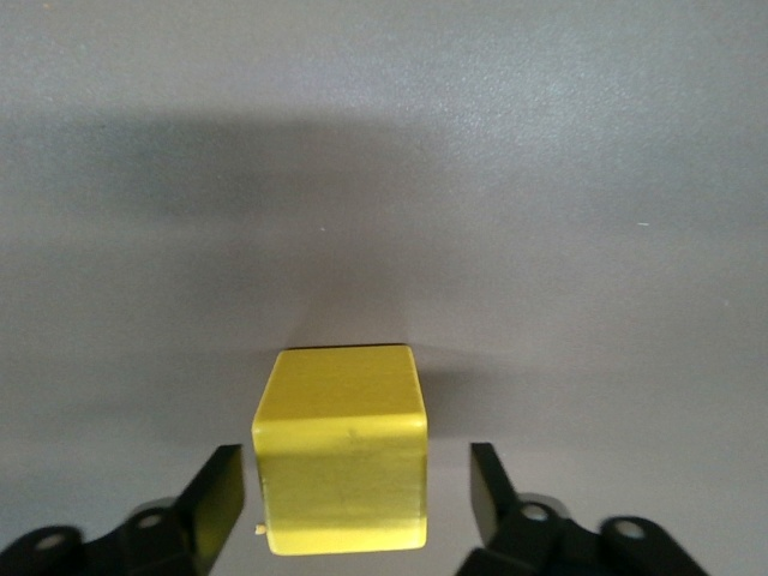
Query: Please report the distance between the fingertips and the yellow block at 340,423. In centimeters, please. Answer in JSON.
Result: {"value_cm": 4.0}
